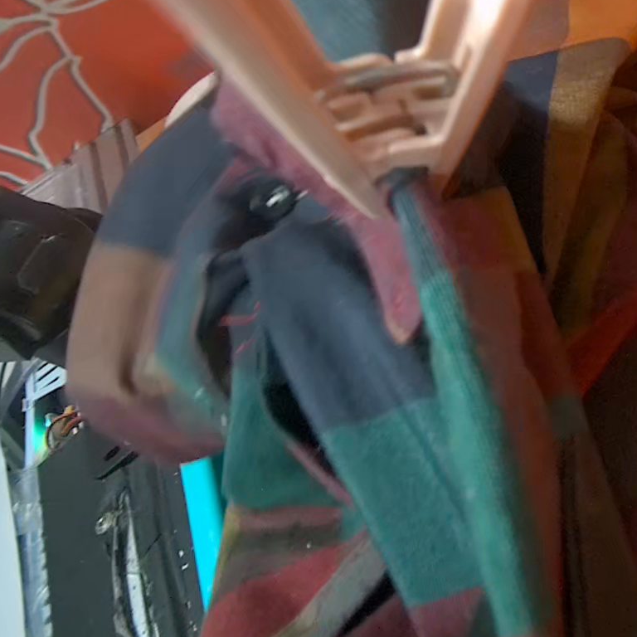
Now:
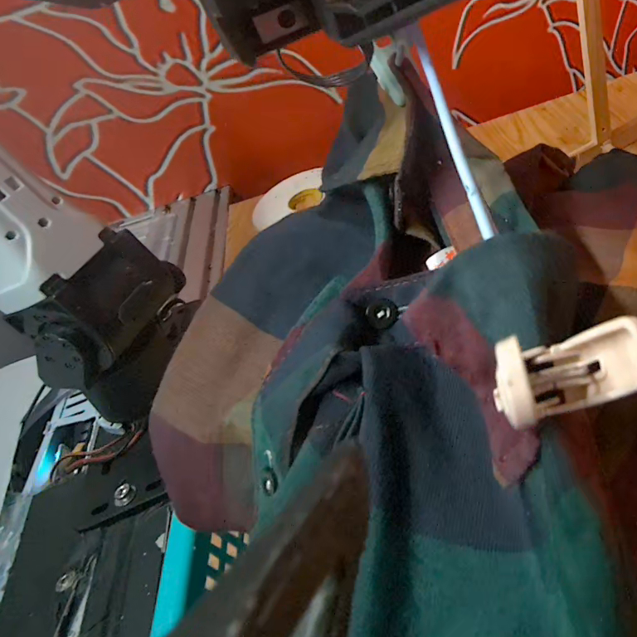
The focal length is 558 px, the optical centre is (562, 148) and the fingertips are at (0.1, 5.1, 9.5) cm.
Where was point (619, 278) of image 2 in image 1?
[570, 38]
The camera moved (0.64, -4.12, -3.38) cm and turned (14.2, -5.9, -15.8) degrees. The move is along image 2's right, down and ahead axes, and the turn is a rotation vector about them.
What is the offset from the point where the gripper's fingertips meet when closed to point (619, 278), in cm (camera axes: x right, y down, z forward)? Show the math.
In image 1: (570, 38)
Lens distortion: small, but non-square pixels can throw off triangulation
Estimated depth ≈ 27.8 cm
Right of the camera ≈ 2.9 cm
Down from the camera ≈ 6.0 cm
From the fingertips = (right, down, depth) − fingertips = (2.9, 6.0, 27.8) − (0.1, 5.1, 9.5) = (2.8, 0.9, 18.3) cm
Would closing now pinch that exact spot? no
